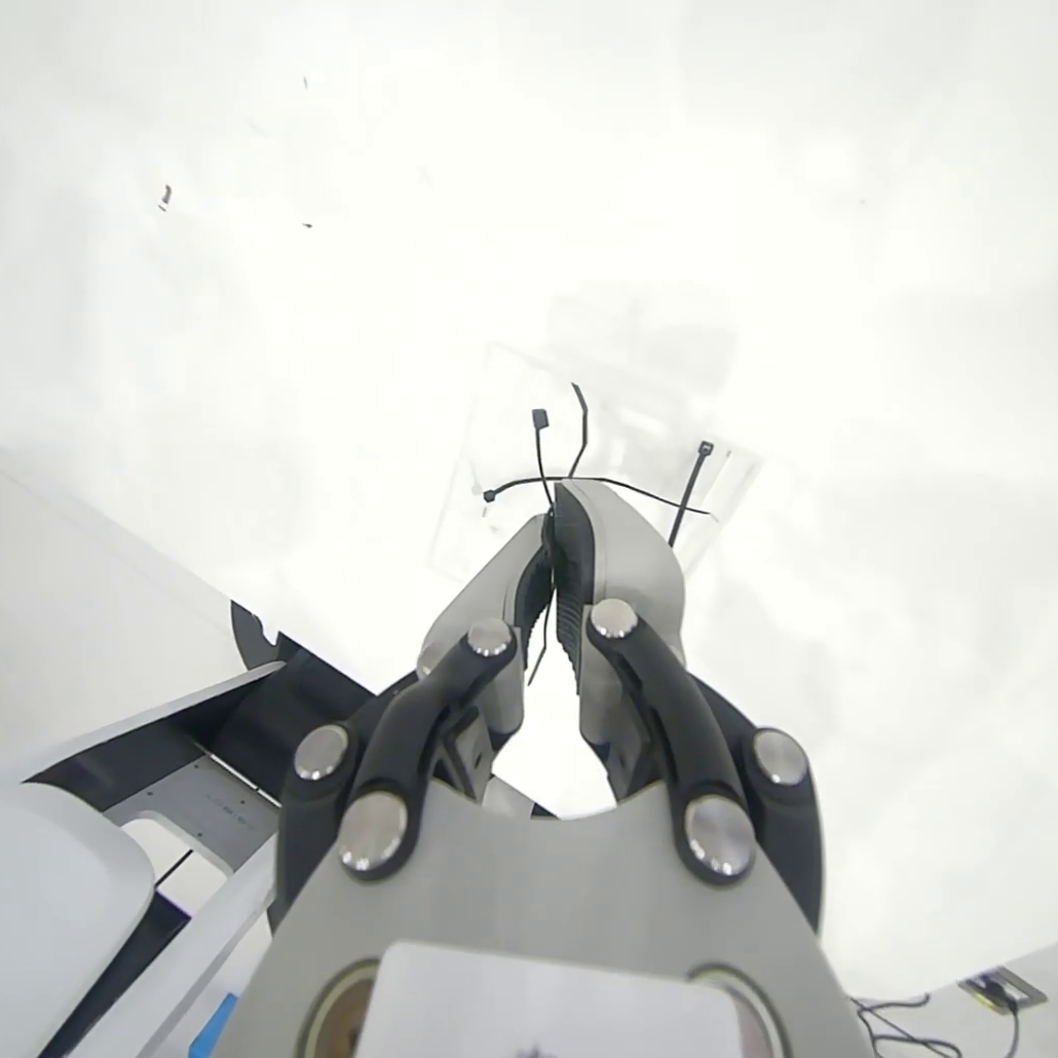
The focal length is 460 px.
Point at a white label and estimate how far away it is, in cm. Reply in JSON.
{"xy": [447, 1015], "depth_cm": 4.3}
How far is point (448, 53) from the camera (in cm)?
15.5
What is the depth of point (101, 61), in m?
0.20
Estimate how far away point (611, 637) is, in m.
0.08
